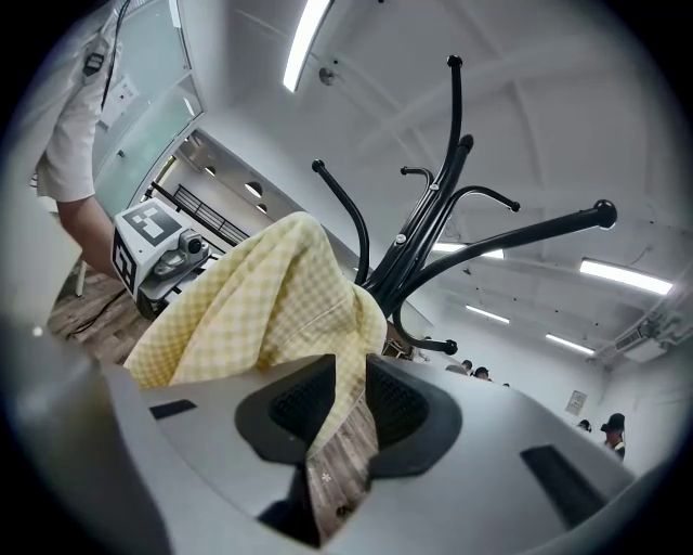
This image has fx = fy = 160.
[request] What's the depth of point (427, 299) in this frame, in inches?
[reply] About 186.9 inches.
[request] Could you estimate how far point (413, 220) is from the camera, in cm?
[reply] About 18.9 centimeters.
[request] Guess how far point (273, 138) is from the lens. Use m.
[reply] About 2.186 meters.
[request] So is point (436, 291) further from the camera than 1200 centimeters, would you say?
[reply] No.
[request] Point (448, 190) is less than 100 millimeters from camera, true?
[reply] No.
